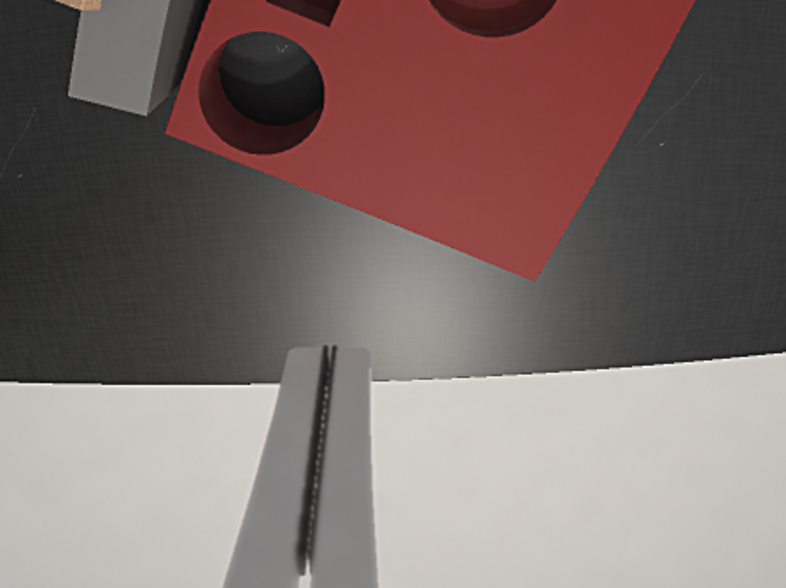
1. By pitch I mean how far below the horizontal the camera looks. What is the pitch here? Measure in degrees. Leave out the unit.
59
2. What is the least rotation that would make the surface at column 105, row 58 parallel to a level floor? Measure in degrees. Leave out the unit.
0
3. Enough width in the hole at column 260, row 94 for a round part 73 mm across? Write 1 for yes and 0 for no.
0
